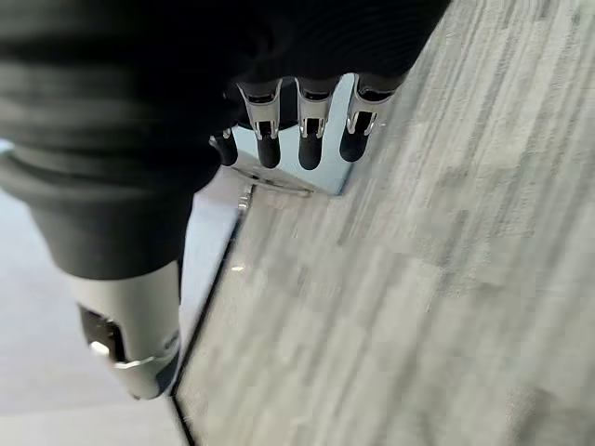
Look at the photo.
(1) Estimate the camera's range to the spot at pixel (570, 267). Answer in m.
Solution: 0.489
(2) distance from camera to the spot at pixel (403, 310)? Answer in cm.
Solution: 68.8
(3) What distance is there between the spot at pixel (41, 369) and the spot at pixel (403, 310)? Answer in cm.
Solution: 119.2
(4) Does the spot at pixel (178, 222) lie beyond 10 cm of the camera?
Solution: No
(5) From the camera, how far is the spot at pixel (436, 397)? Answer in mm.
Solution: 602
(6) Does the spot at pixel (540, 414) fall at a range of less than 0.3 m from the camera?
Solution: No
